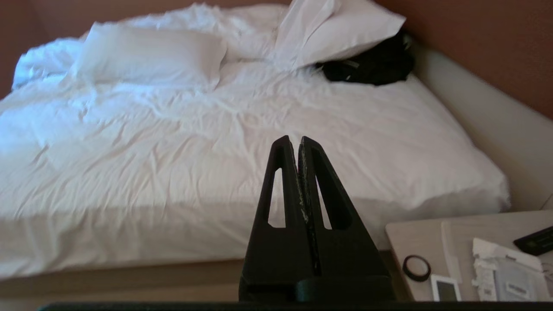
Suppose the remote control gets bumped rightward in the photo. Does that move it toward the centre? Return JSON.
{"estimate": "no"}
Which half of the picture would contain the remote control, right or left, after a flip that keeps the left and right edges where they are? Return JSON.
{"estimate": "right"}
